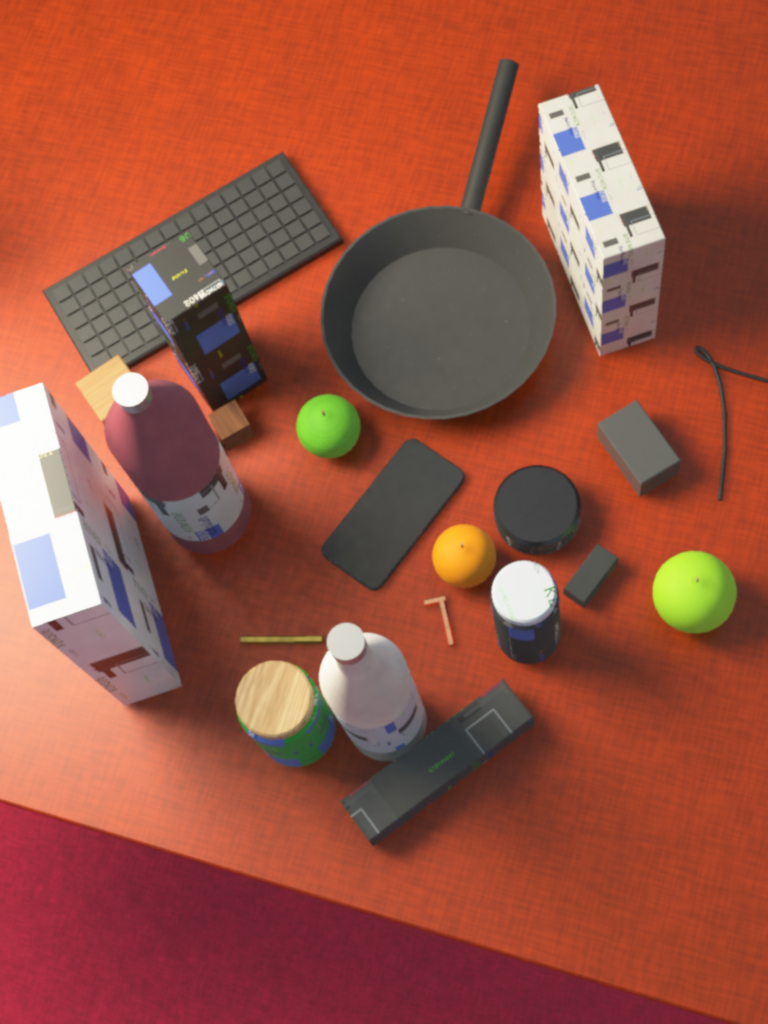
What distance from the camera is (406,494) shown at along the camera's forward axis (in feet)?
5.348

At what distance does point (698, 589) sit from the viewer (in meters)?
1.501

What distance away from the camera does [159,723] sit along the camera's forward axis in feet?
5.211

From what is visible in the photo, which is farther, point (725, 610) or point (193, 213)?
point (193, 213)

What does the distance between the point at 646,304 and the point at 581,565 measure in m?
0.262

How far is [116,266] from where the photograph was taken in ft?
5.719

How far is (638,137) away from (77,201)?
0.614 meters

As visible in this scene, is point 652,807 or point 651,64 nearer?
point 652,807

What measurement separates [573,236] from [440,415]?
0.712 feet

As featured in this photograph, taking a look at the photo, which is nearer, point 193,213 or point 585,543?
point 585,543

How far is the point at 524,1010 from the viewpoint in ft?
7.616

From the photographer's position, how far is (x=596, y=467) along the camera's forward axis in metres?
1.626

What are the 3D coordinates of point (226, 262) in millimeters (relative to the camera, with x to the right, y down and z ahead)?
(-167, -265, 1730)

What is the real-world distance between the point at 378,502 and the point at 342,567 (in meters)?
0.076

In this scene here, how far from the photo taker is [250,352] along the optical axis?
1.627m

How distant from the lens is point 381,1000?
7.702ft

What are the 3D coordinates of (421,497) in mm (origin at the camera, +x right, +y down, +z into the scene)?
(37, -14, 1627)
